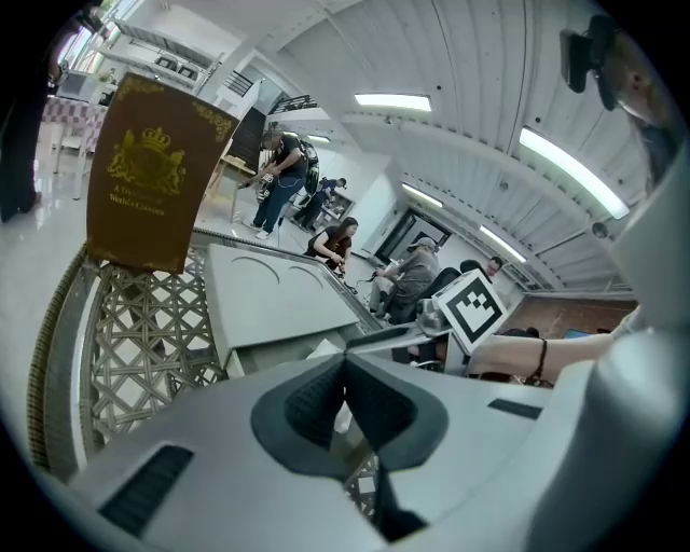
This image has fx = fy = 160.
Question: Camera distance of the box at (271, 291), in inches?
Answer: 9.0 in

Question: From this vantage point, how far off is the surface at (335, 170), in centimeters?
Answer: 411.9 cm

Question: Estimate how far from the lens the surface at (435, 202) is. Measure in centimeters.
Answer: 327.4 cm

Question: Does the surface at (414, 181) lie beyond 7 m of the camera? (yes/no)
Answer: No

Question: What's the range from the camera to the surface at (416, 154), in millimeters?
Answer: 2774 mm

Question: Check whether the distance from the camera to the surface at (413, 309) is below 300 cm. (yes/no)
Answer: Yes

